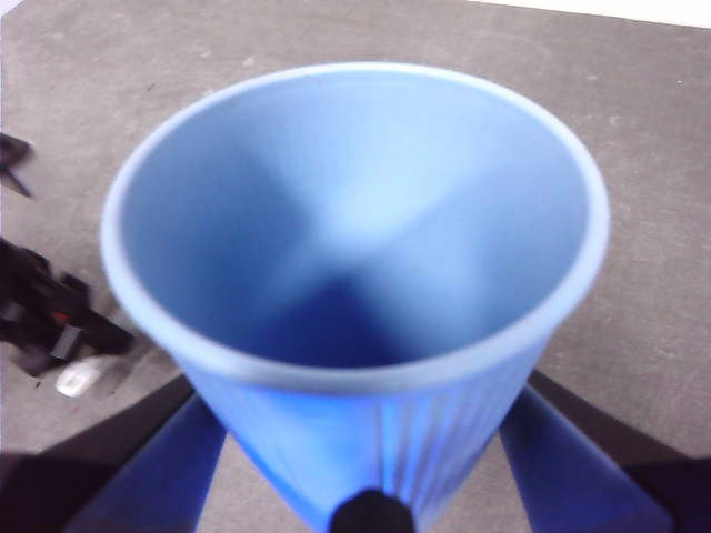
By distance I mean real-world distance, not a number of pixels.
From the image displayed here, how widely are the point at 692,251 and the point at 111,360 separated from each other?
467 millimetres

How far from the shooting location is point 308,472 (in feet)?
0.252

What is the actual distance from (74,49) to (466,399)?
78.0 centimetres

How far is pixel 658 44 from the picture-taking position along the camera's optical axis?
1.846ft

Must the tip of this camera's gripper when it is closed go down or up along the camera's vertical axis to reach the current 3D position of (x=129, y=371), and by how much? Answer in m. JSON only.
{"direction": "down", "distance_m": 0.056}

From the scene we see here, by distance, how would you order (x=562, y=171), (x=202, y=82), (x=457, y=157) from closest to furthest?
(x=562, y=171) < (x=457, y=157) < (x=202, y=82)

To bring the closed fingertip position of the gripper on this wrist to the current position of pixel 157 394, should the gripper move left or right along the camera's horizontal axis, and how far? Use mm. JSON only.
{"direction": "left", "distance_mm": 41}

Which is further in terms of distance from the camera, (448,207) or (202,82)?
(202,82)

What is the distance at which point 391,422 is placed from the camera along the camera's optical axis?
0.198ft

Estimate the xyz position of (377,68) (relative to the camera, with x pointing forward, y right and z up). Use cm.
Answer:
(10.2, 0.3, 4.0)

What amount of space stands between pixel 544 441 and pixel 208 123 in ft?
0.294

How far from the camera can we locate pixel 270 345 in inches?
5.11

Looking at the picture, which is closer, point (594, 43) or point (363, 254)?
point (363, 254)

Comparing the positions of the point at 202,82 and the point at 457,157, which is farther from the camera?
the point at 202,82

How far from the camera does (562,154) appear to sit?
0.263 feet

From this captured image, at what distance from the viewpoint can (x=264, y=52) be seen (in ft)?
2.038

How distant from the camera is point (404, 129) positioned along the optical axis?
0.108 metres

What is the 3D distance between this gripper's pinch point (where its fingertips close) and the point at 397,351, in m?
0.014

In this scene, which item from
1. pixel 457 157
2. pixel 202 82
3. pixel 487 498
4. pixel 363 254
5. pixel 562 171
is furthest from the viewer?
pixel 202 82

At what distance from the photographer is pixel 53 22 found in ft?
2.335

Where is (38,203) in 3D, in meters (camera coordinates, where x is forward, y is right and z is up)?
(0.500, -0.324, 0.061)

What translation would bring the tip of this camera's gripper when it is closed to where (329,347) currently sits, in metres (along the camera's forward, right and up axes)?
(0.009, -0.010, 0.002)

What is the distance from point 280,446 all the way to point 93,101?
25.16 inches

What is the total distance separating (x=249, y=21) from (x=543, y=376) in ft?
2.236

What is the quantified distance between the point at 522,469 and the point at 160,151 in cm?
9.7

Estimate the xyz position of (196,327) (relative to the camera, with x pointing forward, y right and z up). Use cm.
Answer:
(9.6, -3.2, -1.2)

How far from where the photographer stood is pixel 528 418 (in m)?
0.106
